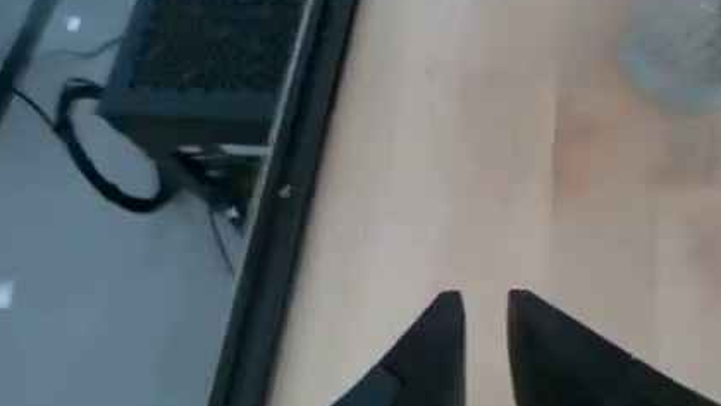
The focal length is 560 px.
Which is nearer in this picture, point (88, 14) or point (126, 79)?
point (126, 79)

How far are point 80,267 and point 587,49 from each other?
122.7 centimetres

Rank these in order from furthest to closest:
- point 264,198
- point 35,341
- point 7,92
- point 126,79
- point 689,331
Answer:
point 7,92 → point 35,341 → point 126,79 → point 264,198 → point 689,331

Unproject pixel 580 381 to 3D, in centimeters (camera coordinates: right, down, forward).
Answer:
(2.7, 2.2, 6.5)

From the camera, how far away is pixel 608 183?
0.818ft

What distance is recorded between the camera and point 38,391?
1167 millimetres

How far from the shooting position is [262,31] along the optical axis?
26.81 inches

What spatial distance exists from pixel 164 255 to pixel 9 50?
0.785m

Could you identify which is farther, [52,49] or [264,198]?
[52,49]

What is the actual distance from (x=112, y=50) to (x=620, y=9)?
1.453 meters

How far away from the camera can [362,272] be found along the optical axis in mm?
256

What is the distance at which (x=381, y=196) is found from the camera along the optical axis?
26.9 centimetres

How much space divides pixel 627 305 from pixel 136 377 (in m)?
1.096

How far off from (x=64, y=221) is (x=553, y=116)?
50.55 inches

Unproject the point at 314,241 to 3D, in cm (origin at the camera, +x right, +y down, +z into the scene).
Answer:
(-2.1, 1.8, 26.6)

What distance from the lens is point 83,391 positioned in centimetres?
114.6

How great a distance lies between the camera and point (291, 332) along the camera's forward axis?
0.252 metres

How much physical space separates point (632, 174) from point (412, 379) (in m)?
0.220

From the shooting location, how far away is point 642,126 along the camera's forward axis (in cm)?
25.6

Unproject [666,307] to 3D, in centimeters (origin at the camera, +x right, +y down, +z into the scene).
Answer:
(13.1, 4.5, 22.3)

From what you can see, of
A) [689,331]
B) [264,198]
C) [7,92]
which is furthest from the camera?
[7,92]

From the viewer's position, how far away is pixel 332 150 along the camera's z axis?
0.929 feet

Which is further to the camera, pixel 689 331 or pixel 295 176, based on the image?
pixel 295 176
